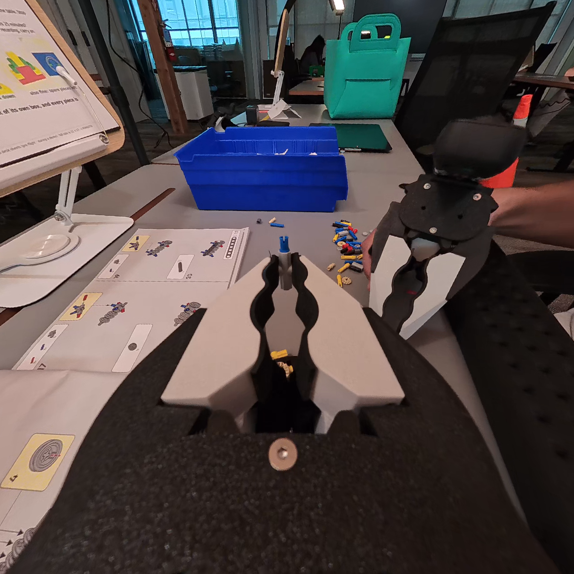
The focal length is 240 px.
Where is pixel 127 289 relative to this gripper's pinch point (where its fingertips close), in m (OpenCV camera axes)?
(-0.203, 0.017, 0.155)

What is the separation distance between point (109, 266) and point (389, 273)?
0.368 m

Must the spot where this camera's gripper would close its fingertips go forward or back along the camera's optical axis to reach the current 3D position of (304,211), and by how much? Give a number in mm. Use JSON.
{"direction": "forward", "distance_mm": 308}

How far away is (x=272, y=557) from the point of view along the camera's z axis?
0.124ft

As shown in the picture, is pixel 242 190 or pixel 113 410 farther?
pixel 242 190

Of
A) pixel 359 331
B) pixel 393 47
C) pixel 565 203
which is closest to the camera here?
pixel 359 331

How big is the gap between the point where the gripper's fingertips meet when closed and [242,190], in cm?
33.5

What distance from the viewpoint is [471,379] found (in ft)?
0.720

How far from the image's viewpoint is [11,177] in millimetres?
246

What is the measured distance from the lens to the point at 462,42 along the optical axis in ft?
3.061

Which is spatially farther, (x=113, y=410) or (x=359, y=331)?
(x=359, y=331)

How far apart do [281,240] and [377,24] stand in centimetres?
126.0

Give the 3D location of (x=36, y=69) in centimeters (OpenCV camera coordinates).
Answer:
(-30.7, -26.7, 29.5)

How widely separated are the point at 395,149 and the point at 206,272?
2.451 feet

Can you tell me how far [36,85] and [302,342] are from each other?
456 mm

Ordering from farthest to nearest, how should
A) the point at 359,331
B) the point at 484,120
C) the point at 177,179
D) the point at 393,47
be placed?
the point at 393,47
the point at 177,179
the point at 484,120
the point at 359,331

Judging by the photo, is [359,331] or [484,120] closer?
[359,331]

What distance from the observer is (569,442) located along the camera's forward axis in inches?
6.48

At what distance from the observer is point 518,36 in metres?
0.786

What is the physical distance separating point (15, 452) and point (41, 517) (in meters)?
0.058

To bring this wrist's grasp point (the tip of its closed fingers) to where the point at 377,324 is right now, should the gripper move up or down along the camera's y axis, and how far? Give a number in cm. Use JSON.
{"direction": "down", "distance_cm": 2.8}

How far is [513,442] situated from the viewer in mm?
172

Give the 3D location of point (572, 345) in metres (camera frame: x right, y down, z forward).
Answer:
(0.260, 0.053, 0.220)

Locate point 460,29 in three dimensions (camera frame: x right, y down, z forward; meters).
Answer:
(0.675, -1.000, 0.936)

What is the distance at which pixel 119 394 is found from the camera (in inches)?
2.55

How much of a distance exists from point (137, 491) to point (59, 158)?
38.9cm

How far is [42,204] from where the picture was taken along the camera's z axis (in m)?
2.034
